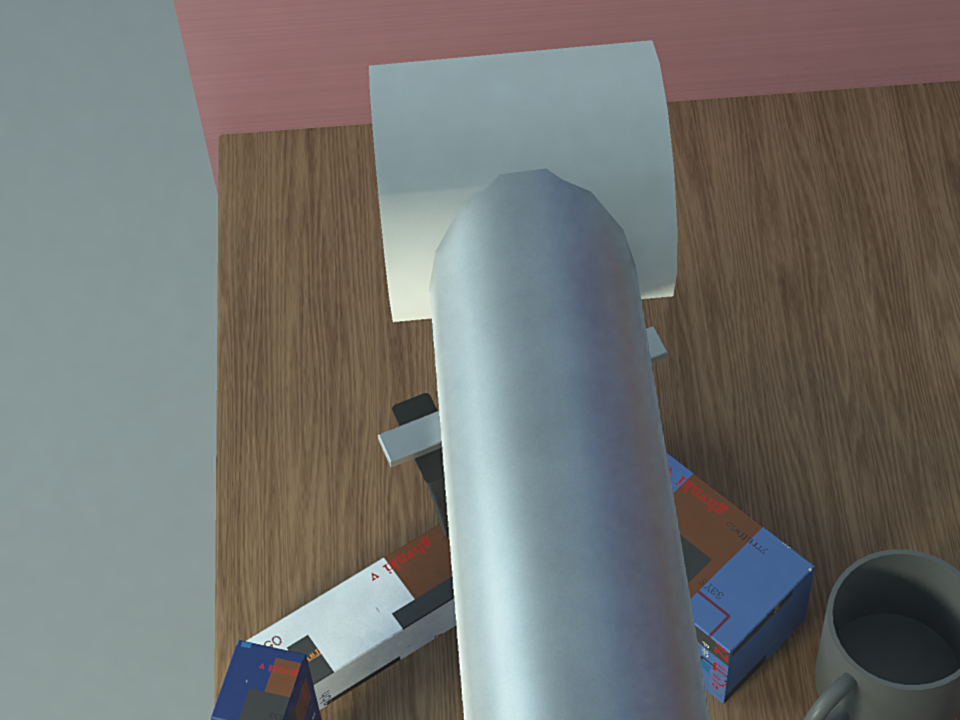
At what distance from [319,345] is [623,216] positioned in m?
0.702

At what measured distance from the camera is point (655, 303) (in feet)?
4.679

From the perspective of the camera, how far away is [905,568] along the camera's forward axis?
1.241 metres

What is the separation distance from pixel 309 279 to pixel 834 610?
0.428 meters

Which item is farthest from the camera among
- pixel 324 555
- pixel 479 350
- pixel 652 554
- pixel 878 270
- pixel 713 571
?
pixel 878 270

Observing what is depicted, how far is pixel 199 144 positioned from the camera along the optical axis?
267.4 cm

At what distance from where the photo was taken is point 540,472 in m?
0.649

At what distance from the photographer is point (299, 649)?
1257mm

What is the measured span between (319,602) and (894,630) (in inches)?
13.45

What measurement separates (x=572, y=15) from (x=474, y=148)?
0.731 metres

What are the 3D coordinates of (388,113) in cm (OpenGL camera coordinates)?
(-3.1, 8.4, -73.7)

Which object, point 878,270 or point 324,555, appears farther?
point 878,270

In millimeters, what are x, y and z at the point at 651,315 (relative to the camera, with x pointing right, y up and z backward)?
(113, 29, -1421)

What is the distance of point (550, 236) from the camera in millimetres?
710

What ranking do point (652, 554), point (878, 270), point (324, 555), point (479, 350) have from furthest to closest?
point (878, 270)
point (324, 555)
point (479, 350)
point (652, 554)

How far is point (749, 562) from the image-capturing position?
1.239m

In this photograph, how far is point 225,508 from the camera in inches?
53.25

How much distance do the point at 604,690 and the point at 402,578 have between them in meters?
0.686

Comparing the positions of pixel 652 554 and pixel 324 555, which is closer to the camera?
pixel 652 554

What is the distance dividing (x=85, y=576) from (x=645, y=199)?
1.705 m

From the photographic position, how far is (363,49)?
1.457m

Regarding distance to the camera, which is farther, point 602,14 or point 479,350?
point 602,14

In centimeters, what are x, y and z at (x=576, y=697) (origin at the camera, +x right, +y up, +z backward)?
(2.7, -9.4, -59.8)
